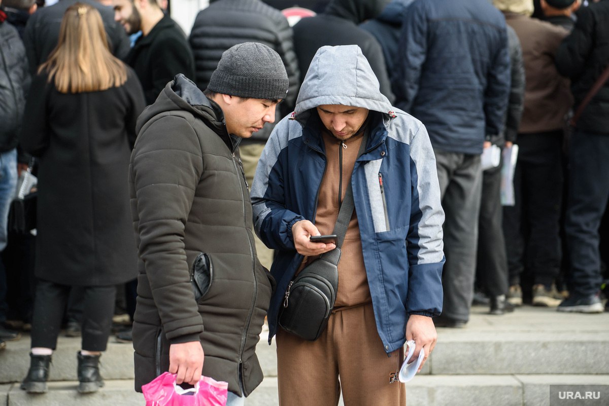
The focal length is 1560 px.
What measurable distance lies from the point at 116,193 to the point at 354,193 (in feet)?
10.8

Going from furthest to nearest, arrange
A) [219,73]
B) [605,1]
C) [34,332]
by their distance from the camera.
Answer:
1. [605,1]
2. [34,332]
3. [219,73]

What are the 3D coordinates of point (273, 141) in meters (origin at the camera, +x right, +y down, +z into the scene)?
(-0.12, -0.23, 5.89)

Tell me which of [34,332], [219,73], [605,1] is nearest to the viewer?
[219,73]

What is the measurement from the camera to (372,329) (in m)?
5.57

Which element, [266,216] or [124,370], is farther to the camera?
[124,370]

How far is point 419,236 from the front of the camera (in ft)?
18.4

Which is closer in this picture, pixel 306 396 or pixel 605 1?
pixel 306 396

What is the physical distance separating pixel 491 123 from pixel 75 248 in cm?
312

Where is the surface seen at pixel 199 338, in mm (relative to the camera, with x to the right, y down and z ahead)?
(-323, 418, 4816)

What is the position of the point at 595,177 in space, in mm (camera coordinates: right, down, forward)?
(1981, -173, 10625)

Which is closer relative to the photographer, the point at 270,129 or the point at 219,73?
the point at 219,73

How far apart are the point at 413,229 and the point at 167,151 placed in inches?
51.6

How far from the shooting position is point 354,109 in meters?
5.50

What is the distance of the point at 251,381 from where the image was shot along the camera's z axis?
205 inches

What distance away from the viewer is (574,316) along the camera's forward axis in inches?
420

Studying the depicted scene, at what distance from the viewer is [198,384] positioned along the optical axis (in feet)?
15.5

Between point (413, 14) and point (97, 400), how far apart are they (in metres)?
3.09

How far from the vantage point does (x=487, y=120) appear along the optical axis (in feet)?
33.5

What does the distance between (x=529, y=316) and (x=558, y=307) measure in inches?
15.8

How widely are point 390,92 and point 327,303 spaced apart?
4.86m

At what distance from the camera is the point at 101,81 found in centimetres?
841

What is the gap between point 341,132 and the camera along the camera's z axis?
218 inches
